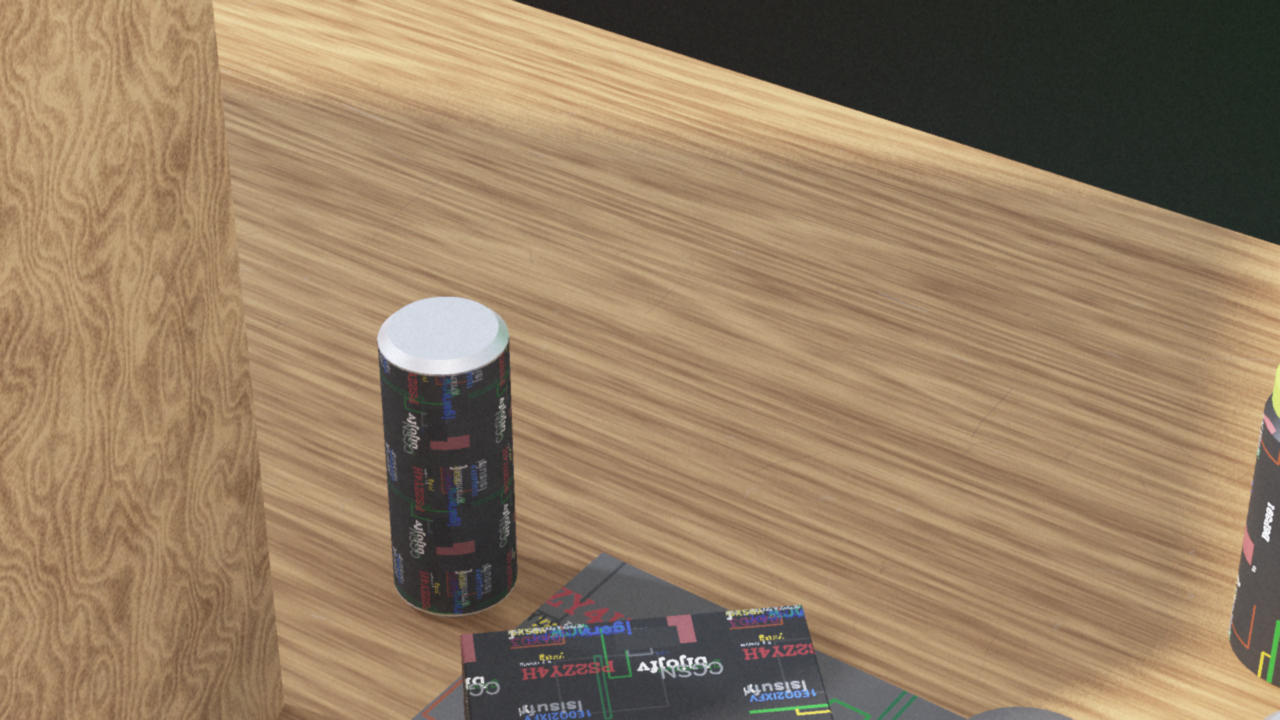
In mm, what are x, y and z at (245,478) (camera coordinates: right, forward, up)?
(-149, 1049, -45)

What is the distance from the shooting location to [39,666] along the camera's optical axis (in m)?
0.878

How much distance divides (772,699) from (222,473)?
21.9 centimetres

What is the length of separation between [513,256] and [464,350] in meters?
0.304

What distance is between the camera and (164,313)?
3.094ft

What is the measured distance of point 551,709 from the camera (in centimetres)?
102.5

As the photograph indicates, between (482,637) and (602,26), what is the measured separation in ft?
6.802

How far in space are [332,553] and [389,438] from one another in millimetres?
100

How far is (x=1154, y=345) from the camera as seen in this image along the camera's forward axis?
1344 millimetres

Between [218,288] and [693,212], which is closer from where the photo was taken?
[218,288]

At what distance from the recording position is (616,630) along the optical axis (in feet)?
3.480

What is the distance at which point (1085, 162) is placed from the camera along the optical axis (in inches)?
111.76

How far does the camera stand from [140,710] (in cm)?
97.2

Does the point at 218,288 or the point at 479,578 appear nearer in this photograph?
the point at 218,288

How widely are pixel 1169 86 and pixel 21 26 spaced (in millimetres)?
2296

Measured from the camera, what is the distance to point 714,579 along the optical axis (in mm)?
1202

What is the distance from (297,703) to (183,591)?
0.152m

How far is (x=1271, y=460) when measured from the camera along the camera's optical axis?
1.089 m

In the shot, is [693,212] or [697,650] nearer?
[697,650]

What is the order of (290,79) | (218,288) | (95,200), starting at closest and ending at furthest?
(95,200) → (218,288) → (290,79)

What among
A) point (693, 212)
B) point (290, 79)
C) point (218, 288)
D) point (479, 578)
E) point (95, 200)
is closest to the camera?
point (95, 200)

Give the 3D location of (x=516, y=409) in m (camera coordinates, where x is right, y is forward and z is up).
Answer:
(-0.058, 1.303, -0.023)

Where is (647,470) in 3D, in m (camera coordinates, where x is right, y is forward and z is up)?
(0.003, 1.265, -0.050)
